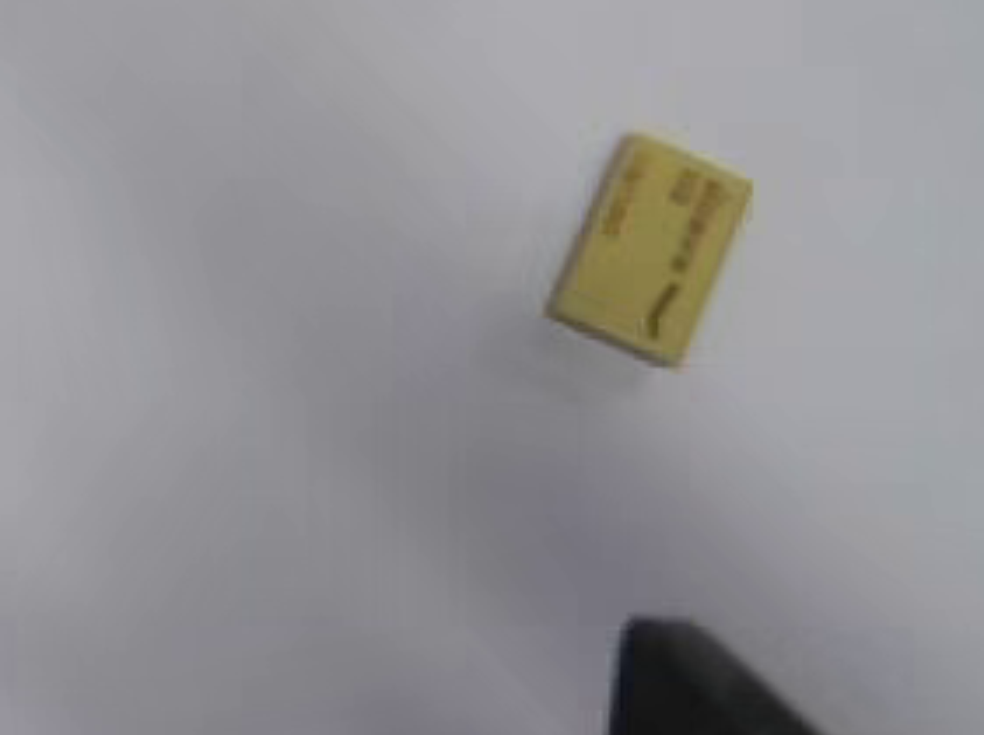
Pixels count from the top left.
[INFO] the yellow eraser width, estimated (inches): 0.8
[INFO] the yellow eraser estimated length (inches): 1.3
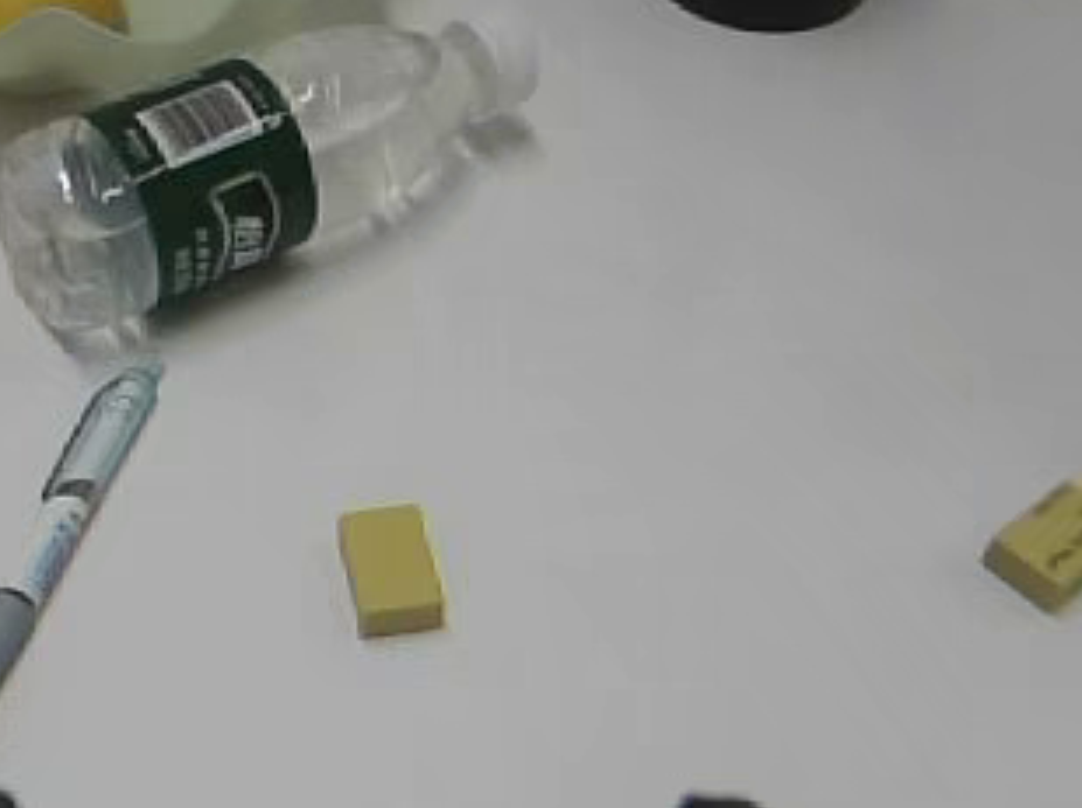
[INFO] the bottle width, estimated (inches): 2.1
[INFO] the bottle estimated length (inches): 6.8
